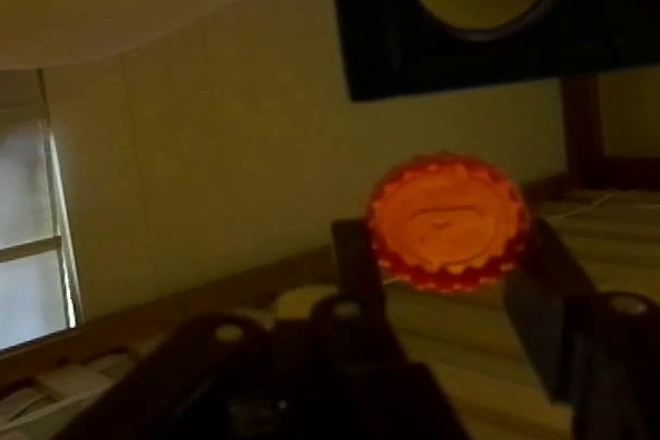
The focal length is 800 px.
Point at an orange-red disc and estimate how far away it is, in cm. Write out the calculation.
Location: (450, 217)
Edge pixels: (372, 233), (526, 211)
Size in the image = √((526 − 372)² + (233 − 211)²) = 156 px
True size ≈ 3.0 cm
Distance from the camera = focal length × true size ÷ size in the image = 800 × 3.0 ÷ 156 = 15.4 cm
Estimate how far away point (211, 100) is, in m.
1.471
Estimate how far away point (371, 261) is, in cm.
14.4
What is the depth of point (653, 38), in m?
0.129
